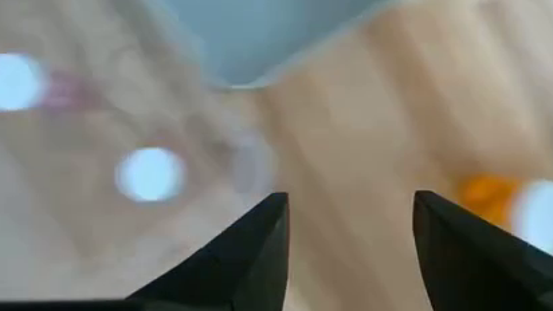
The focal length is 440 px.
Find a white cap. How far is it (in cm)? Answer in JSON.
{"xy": [7, 82], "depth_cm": 19.3}
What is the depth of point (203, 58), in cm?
27.5
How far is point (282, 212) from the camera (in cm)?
9.1
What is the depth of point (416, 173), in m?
0.31
